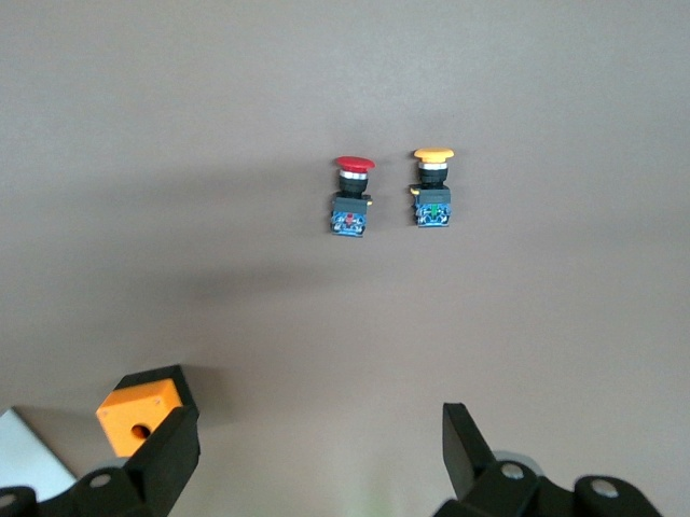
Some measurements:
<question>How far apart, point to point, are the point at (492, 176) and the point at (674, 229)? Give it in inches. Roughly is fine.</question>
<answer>9 in or so.</answer>
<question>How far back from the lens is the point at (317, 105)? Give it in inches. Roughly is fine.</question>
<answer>Estimated at 16 in.</answer>
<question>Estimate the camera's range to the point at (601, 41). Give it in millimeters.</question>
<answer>Estimated at 408 mm.</answer>
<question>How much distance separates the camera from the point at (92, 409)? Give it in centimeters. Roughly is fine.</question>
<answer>Around 51 cm.</answer>
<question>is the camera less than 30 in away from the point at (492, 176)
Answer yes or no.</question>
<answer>Yes</answer>
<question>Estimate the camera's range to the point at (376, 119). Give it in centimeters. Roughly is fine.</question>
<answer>I'd say 42 cm.</answer>
